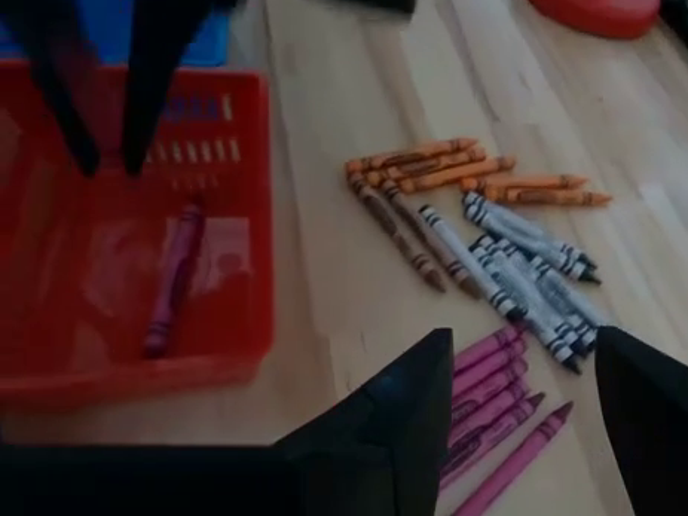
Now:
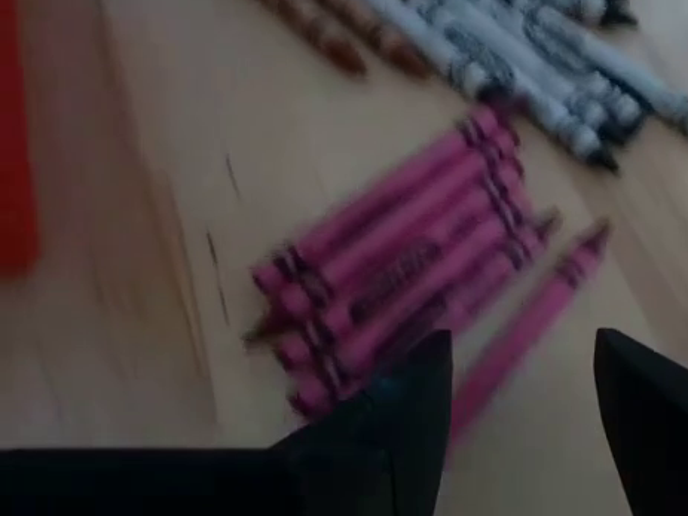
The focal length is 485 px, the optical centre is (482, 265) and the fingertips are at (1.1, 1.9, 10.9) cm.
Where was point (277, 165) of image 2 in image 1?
[390, 341]
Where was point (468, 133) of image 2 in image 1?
[500, 339]
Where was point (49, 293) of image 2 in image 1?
[257, 398]
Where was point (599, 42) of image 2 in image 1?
[577, 293]
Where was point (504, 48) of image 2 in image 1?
[524, 290]
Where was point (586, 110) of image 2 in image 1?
[565, 334]
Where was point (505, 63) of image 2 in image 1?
[525, 299]
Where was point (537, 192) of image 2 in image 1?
[533, 380]
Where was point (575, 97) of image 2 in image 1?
[561, 325]
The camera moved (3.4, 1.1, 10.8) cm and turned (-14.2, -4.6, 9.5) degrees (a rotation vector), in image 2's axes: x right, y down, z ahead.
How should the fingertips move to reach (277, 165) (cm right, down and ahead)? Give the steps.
Same point in image 1: (390, 341)
Lens distortion: small
Without the rotation = (390, 341) rotated by (14.2, 4.6, -9.5) degrees = (434, 231)
Shift in x = 434 - 277 = 157 px
Pixels from centre = 434 - 482 = -48 px
Depth = (focal length * move right - pixels from centre * move ahead) / shift = (485 * 3.4 - (-48) * 10.8) / 157 = (1649 - (-518.4)) / 157 = 2167.4 / 157 = 13.8 cm
Right of the camera = (x - centre x) * depth / focal length = (277 - 482) * 13.8 / 485 = -5.8 cm
Down from the camera = (y - centre y) * depth / focal length = (165 - 265) * 13.8 / 485 = -2.8 cm
Offset = (right, down, depth) - fingertips = (-5.8, -2.8, 13.8) - (1.1, 1.9, 10.9) = (-6.9, -4.7, 2.9) cm
Between the fingers? no
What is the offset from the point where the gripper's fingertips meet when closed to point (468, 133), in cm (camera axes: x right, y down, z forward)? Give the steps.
Same point in image 1: (500, 339)
Lens distortion: small
Without the rotation = (500, 339) rotated by (14.2, 4.6, -9.5) degrees = (541, 211)
Shift in y = 211 - 133 = 78 px
Pixels from centre = 211 - 265 = -54 px
Depth = (focal length * move down - pixels from centre * move ahead) / shift = (485 * 1.1 - (-54) * 10.8) / 78 = (533.5 - (-583.2)) / 78 = 1116.7 / 78 = 14.3 cm
Right of the camera = (x - centre x) * depth / focal length = (468 - 482) * 14.3 / 485 = -0.4 cm
Down from the camera = (y - centre y) * depth / focal length = (133 - 265) * 14.3 / 485 = -3.9 cm
Offset = (right, down, depth) - fingertips = (-0.4, -3.9, 14.3) - (1.1, 1.9, 10.9) = (-1.5, -5.8, 3.4) cm
Between the fingers? no
